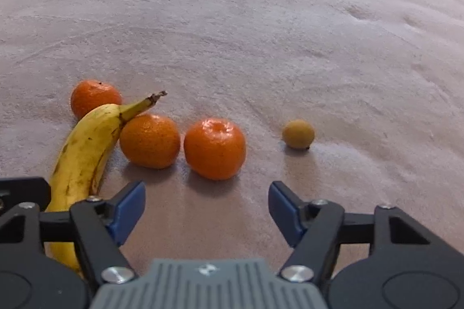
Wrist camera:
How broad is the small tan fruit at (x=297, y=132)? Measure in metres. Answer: 0.027m
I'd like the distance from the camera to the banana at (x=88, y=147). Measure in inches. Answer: 8.5in
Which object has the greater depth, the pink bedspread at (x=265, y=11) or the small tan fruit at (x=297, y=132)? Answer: the pink bedspread
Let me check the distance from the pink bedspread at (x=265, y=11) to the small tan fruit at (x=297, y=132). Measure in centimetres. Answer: 21.6cm
